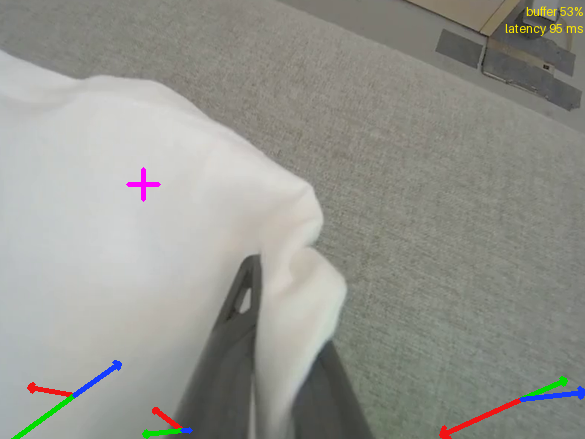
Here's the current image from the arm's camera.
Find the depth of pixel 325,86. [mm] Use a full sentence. Looking through the camera, pixel 325,86 is about 145mm away.
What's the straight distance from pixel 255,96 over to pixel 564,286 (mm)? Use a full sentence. Measured in 3D, the distance from pixel 255,96 to pixel 564,286 is 125mm.
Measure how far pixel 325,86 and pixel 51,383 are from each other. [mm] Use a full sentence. distance from pixel 325,86 to pixel 51,383 is roughly 134mm
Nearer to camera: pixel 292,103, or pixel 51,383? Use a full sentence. Between pixel 292,103 and pixel 51,383, the one that comes first in depth is pixel 51,383.
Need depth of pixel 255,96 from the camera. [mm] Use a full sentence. In camera coordinates, pixel 255,96 has a depth of 135mm.
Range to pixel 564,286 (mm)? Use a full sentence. The range from the camera to pixel 564,286 is 131mm.
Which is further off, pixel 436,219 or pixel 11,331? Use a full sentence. As for pixel 436,219 and pixel 11,331, the farther away is pixel 436,219.
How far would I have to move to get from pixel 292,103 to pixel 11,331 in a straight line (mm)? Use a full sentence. The straight-line distance between pixel 292,103 and pixel 11,331 is 116mm.
